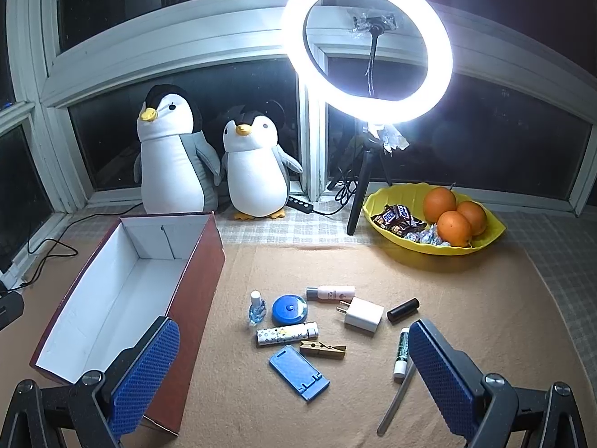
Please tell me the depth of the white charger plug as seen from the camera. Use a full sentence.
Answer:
In camera coordinates, the white charger plug has a depth of 35.5 cm.
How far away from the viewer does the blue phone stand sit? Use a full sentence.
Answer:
The blue phone stand lies at roughly 31.5 cm from the camera.
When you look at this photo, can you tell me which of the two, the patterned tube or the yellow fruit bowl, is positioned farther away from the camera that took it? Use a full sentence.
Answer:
Of the patterned tube and the yellow fruit bowl, the one with the larger depth is the yellow fruit bowl.
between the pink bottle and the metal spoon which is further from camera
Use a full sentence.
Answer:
Of the pink bottle and the metal spoon, the one sitting further away is the pink bottle.
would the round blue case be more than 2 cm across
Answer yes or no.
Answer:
yes
